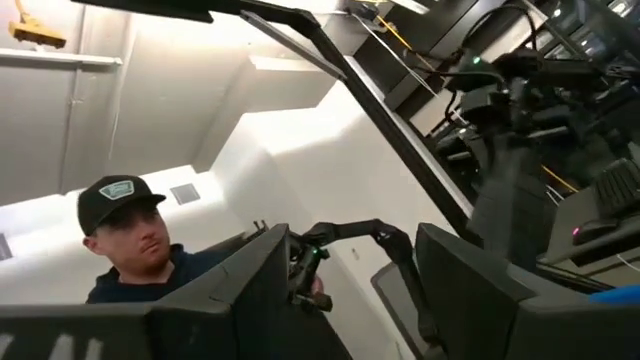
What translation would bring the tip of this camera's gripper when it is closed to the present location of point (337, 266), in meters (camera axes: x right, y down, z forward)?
(0.094, 0.830, 3.122)

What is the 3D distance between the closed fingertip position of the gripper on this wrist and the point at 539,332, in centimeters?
6.1

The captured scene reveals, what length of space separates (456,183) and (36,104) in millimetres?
3523

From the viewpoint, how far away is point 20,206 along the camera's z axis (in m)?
2.67

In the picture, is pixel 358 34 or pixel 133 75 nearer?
pixel 133 75

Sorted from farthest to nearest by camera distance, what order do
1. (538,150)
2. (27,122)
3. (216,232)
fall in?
(216,232), (27,122), (538,150)

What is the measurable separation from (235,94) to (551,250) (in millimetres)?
2883

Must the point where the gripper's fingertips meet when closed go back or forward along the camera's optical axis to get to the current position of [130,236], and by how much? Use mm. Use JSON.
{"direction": "forward", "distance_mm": 543}

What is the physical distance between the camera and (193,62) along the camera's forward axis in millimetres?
2563

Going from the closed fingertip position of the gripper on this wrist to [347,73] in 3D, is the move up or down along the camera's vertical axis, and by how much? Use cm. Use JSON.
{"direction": "up", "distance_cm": 30.0}

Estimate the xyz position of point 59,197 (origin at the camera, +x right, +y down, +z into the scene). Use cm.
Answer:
(-237.4, 14.7, 285.8)

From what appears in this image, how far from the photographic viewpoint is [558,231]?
113.5cm

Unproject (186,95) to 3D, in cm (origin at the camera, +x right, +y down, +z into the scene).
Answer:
(-122.3, -74.3, 282.2)

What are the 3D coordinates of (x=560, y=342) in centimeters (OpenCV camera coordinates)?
(3.6, 2.5, 5.0)

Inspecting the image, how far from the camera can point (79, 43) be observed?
188.6cm

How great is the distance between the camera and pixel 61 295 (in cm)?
248.9

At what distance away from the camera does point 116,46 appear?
2.04 metres

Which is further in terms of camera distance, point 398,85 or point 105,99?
point 398,85

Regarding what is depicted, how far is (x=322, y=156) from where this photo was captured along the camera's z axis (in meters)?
3.67

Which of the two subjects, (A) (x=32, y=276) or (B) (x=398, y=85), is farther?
(B) (x=398, y=85)

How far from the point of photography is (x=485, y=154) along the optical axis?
1.463 feet

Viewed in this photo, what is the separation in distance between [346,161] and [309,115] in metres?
0.73

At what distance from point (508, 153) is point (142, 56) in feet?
8.18

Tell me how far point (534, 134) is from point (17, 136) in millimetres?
2926

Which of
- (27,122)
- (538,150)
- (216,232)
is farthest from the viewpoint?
(216,232)

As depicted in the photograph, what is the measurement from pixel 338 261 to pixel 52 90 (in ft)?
8.53

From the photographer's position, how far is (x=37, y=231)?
2.63 m
